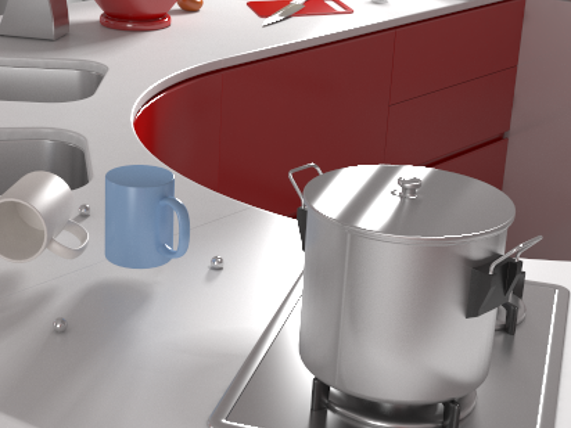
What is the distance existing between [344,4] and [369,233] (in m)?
1.99

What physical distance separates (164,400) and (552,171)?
95.3 inches

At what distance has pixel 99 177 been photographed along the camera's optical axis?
174 centimetres

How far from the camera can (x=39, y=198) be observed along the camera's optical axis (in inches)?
54.4

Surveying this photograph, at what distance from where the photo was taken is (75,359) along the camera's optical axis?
1227mm

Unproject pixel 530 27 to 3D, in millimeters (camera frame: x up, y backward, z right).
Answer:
(498, -3351, 646)

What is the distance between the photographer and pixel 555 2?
10.8 feet

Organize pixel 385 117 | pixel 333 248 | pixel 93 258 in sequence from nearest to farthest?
1. pixel 333 248
2. pixel 93 258
3. pixel 385 117

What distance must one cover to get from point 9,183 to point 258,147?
76 cm

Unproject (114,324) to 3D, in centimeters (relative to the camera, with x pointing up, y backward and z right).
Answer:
(-12, -130, -18)

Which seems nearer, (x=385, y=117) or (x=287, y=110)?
(x=287, y=110)

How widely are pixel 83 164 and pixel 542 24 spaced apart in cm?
178

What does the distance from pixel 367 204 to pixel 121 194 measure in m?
0.37

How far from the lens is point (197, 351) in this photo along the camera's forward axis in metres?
1.26

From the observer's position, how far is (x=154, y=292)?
139 centimetres

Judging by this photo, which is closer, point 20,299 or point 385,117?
point 20,299

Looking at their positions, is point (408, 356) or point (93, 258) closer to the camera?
point (408, 356)

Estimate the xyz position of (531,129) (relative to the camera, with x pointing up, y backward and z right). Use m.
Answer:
(0.23, -3.42, 0.66)

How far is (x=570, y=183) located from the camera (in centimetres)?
339

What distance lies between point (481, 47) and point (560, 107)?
0.97ft

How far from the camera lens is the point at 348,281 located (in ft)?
3.55

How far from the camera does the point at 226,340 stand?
129cm

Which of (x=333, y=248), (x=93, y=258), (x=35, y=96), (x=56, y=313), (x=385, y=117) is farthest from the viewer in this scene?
(x=385, y=117)
